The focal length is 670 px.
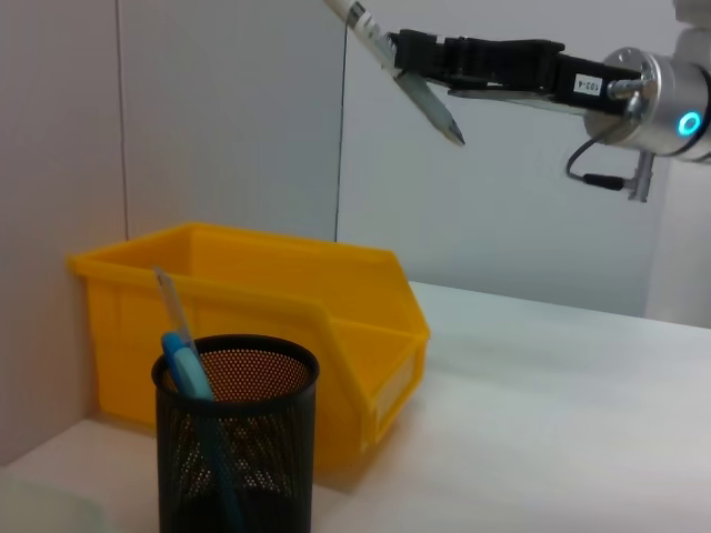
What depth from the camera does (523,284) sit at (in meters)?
0.87

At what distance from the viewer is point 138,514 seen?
0.39m

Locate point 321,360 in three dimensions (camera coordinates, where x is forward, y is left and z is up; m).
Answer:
(0.401, 0.016, -0.054)

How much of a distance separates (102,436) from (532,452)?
29.8 centimetres

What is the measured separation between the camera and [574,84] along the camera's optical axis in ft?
1.28

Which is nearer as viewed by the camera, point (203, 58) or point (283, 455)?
point (283, 455)

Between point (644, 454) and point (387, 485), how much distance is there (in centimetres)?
19.3

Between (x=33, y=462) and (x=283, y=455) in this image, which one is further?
(x=33, y=462)

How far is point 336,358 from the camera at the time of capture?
39.5 cm

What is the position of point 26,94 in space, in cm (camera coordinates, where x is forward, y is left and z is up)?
(40.4, 19.0, 10.3)

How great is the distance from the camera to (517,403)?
54.8 centimetres

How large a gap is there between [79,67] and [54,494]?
0.27 m

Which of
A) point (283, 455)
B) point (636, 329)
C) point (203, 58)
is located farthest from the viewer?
point (636, 329)

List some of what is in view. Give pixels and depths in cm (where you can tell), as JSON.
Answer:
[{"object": "white pen", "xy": [361, 22]}, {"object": "holder", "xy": [236, 434], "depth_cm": 31.2}, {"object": "trash can", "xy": [257, 301], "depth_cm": 40.7}]

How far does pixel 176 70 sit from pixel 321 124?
28.8 cm

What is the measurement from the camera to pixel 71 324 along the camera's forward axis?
1.524 feet

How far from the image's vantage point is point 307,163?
2.549 feet

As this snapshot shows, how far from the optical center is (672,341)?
2.299 feet
